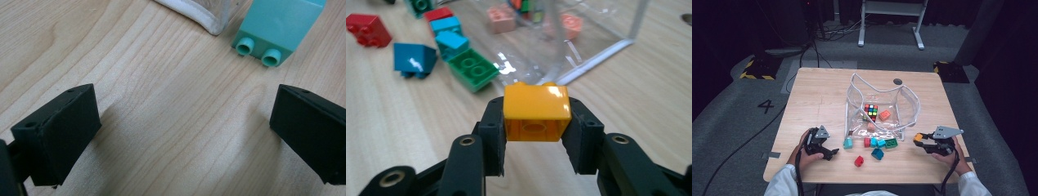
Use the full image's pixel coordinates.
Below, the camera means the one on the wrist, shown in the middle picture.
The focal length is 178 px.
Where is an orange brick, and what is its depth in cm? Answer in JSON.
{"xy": [536, 109], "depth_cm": 7.8}
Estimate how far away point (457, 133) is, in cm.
16.0
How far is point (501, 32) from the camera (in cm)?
24.8
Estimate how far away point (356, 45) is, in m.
0.223
